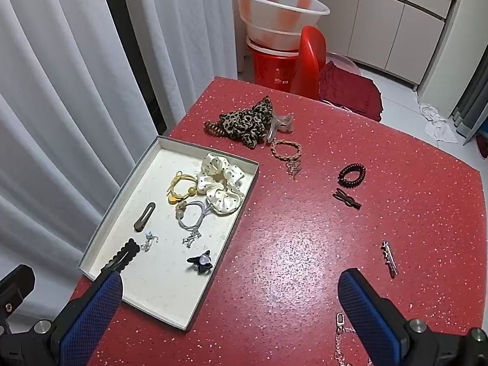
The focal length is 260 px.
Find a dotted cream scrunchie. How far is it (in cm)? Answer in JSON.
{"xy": [218, 180], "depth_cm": 43.1}
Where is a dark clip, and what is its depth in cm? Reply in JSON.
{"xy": [149, 210], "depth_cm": 42.8}
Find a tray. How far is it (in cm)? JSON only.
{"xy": [160, 283], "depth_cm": 36.7}
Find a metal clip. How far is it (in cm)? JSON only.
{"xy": [390, 263], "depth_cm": 35.1}
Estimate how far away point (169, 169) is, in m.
0.469
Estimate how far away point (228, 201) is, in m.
0.411
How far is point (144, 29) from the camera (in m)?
0.537
